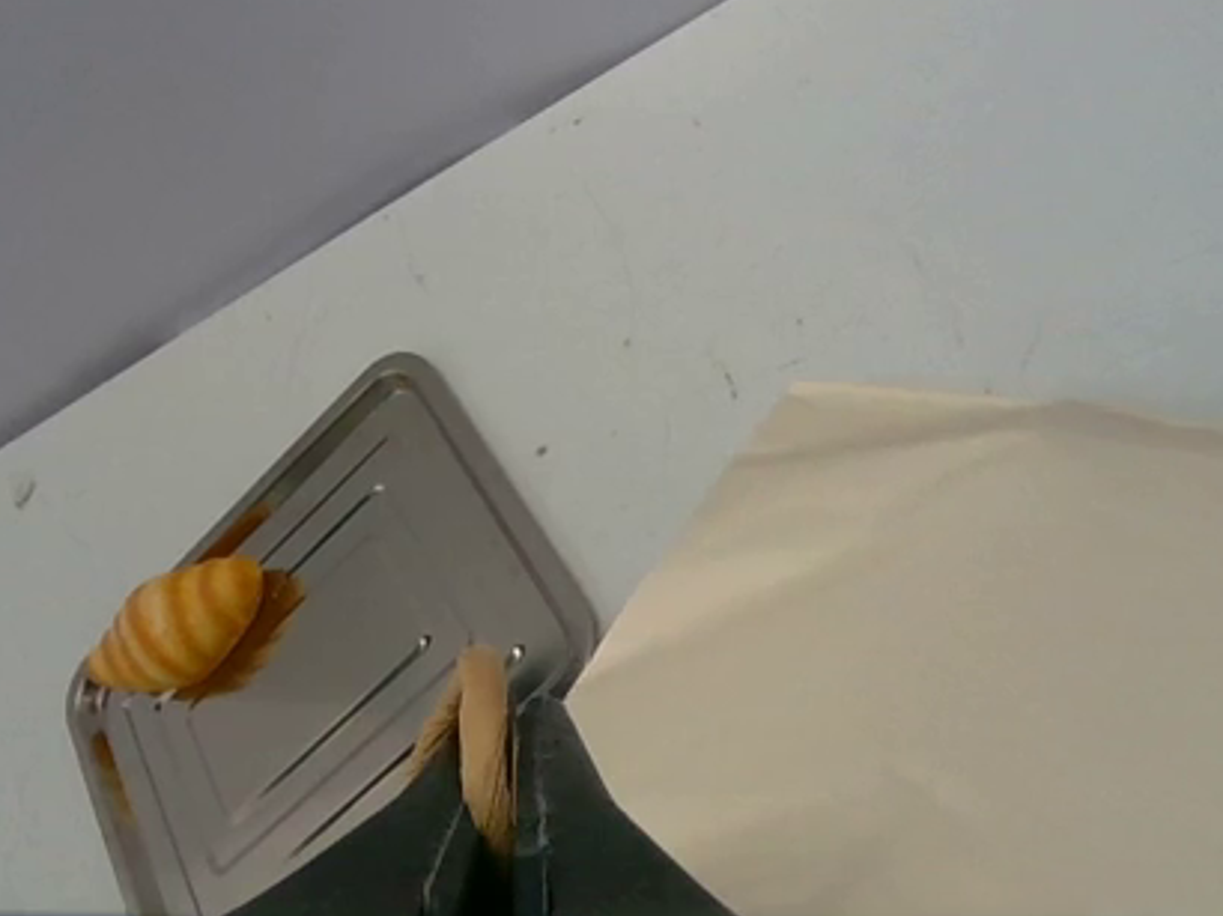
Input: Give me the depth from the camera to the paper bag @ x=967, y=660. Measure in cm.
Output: Approx. 48.6cm
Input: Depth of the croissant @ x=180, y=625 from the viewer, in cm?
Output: Approx. 69.6cm
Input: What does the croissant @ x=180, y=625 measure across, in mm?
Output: Approx. 69mm
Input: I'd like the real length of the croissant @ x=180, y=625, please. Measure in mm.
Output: Approx. 99mm
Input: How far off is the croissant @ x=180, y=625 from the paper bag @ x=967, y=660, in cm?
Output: Approx. 45.0cm
